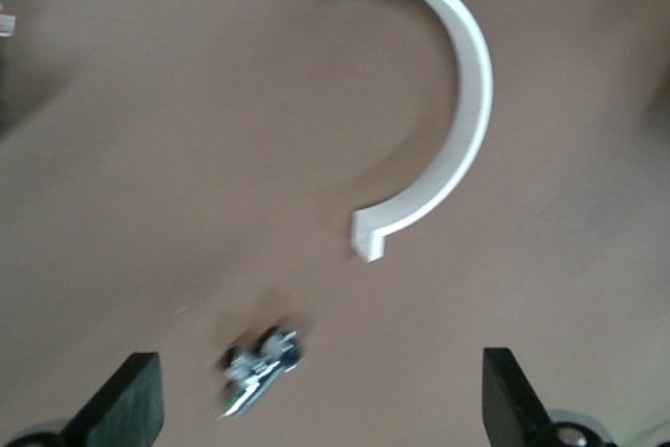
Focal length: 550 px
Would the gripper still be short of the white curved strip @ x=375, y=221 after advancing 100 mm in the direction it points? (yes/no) Yes.
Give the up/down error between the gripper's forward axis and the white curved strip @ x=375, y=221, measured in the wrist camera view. Up by 5 mm.
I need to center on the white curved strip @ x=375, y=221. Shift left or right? Right.
